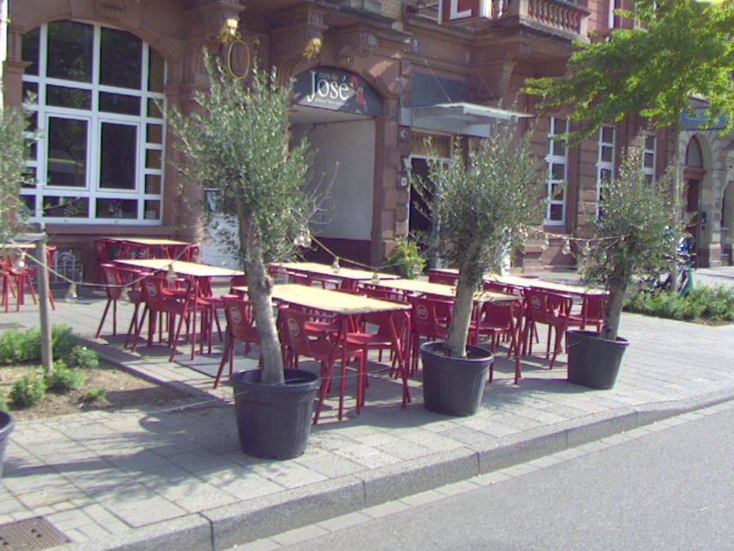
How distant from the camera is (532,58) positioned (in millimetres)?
18985

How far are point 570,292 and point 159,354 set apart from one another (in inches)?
175

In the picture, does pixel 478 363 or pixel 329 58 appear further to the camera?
pixel 329 58

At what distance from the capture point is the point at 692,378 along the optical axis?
829cm

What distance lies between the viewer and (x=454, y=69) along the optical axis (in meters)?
17.2

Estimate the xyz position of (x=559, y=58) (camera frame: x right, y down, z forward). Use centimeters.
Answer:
(430, -472, 1879)

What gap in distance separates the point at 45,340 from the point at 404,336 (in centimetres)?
308

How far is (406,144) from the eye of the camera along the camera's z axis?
16195 millimetres

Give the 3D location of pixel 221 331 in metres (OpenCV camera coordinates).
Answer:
(-1.55, 0.57, 8.72)

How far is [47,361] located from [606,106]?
10.4 m

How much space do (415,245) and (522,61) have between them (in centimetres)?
1389

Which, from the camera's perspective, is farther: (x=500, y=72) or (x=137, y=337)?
(x=500, y=72)

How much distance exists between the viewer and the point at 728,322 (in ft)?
41.4

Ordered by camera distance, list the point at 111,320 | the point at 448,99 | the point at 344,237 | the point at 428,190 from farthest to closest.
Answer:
the point at 344,237 → the point at 448,99 → the point at 111,320 → the point at 428,190

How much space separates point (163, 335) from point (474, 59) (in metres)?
11.4

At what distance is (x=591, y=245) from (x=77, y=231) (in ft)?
24.6

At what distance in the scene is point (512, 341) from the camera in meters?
8.90

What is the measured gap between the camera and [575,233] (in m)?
6.79

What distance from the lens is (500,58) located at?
55.9ft

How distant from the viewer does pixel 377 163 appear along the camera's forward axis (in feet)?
52.6

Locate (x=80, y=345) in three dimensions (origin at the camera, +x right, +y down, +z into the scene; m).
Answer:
(-2.68, 0.63, 7.60)

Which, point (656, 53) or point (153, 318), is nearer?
point (153, 318)

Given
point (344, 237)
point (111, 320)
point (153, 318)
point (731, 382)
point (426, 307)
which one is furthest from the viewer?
point (344, 237)
